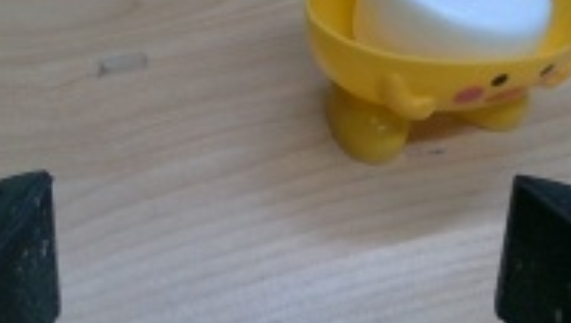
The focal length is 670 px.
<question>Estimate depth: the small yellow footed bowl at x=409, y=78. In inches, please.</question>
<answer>9 inches</answer>
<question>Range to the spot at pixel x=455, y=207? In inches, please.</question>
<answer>10 inches</answer>
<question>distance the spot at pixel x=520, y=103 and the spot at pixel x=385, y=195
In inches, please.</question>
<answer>3 inches</answer>
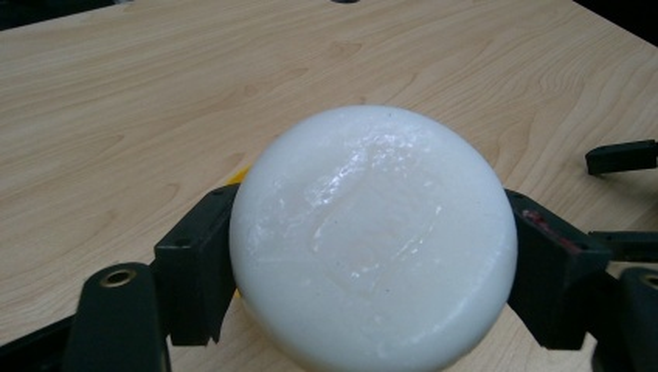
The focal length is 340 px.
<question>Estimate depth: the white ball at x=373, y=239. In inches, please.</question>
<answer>3 inches</answer>
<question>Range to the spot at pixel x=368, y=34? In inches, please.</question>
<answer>14 inches</answer>
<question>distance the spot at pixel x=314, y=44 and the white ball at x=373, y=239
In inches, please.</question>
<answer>12 inches</answer>
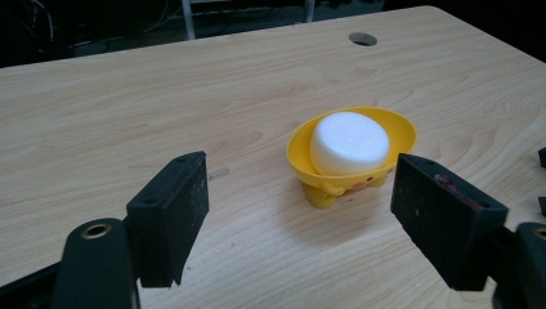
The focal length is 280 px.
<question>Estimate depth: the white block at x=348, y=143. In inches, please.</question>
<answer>9 inches</answer>
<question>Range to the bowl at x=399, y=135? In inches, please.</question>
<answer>10 inches</answer>
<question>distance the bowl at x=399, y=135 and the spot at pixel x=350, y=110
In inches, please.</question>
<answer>2 inches</answer>
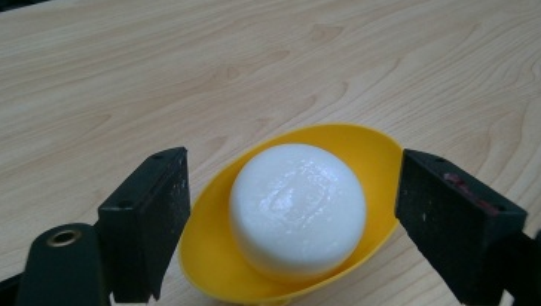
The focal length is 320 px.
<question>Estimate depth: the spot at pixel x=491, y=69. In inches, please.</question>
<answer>12 inches</answer>
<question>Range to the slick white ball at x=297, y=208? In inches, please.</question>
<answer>6 inches</answer>
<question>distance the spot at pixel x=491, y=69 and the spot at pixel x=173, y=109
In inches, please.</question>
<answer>11 inches</answer>
